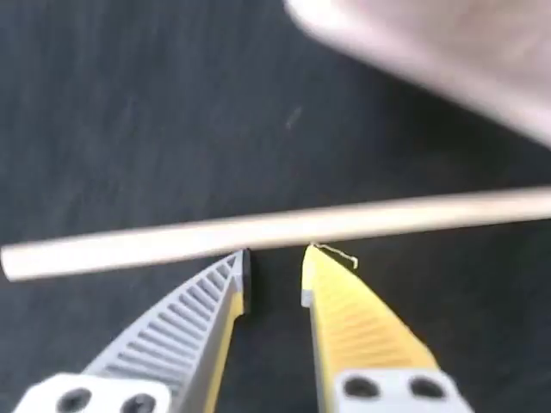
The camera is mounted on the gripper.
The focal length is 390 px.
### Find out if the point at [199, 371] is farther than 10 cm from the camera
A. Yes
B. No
B

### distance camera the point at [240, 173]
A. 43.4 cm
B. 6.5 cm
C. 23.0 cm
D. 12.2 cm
D

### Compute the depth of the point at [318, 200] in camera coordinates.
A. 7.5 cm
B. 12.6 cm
B

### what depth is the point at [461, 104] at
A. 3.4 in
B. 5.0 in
B

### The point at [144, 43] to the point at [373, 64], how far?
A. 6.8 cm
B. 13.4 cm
A

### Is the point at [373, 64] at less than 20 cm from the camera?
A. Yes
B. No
A

